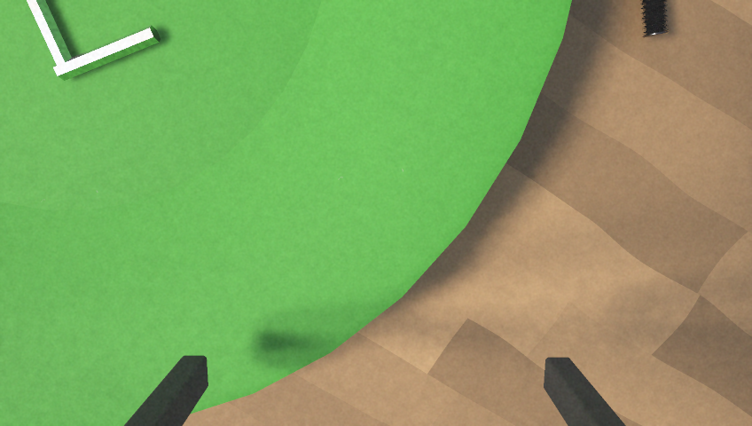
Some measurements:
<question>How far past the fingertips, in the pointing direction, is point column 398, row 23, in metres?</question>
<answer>0.021 m</answer>
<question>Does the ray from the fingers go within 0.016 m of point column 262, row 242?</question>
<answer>no</answer>
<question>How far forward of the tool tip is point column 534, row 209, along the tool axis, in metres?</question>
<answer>0.032 m</answer>
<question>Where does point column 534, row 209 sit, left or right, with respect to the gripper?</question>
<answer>right</answer>
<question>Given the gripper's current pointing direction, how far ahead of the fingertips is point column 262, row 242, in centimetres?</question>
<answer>2.3 cm</answer>
